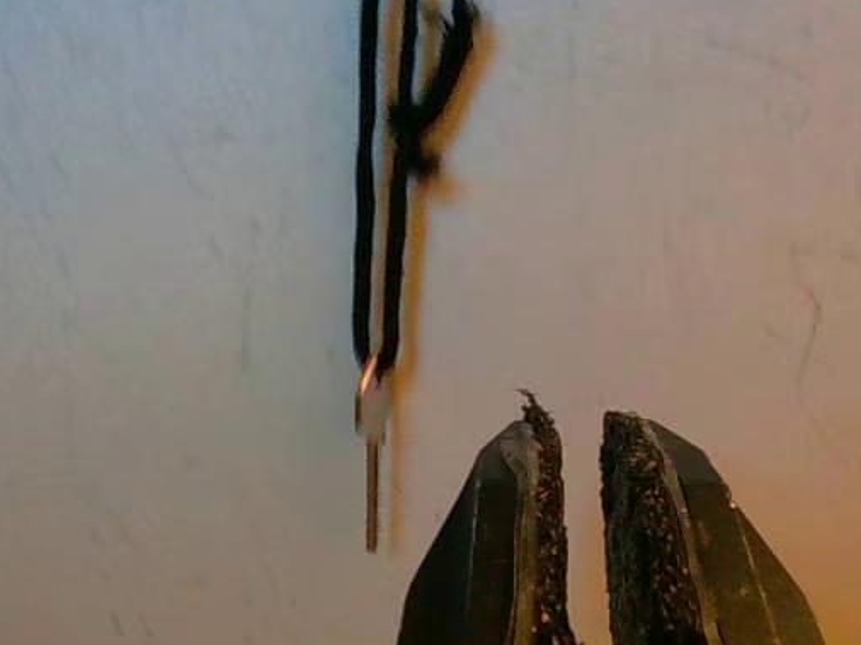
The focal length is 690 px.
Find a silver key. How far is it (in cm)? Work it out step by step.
Pixel: (371, 399)
Endpoints: (372, 356), (372, 552)
Span in pixels = 552 − 356 = 196 px
Physical span ≈ 4.5 cm
Depth = focal length × physical span / span in pixels = 690 × 4.5 / 196 = 15.8 cm
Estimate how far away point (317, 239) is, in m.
0.15
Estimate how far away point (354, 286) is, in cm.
15.1
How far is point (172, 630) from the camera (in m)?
0.17
